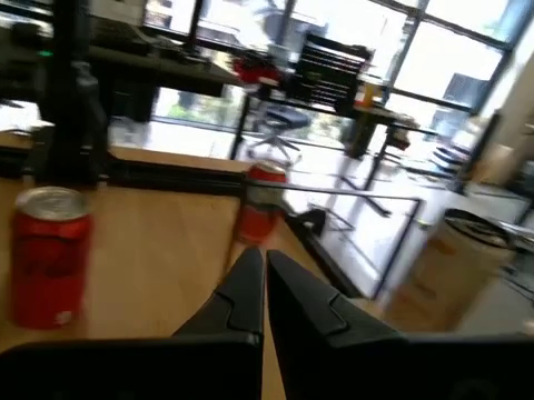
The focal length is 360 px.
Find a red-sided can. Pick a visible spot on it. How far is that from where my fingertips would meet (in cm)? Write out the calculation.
Where the fingertips would meet: pixel (272, 263), depth ≈ 10.9 cm
Red-sided can: pixel (51, 222), depth ≈ 28.5 cm
Ahead = object depth - fingertip depth = 28.5 - 10.9 = 17.6 cm
Right of the fingertips ≈ -15.8 cm
Down from the fingertips ≈ -0.2 cm
Distance = sqrt(ahead^2 + right^2 + down^2) = sqrt(17.6^2 + (-15.8)^2 + (-0.2)^2) = 23.7 cm
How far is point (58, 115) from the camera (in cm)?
52.2
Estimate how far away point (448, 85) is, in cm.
443.4
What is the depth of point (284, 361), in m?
0.082
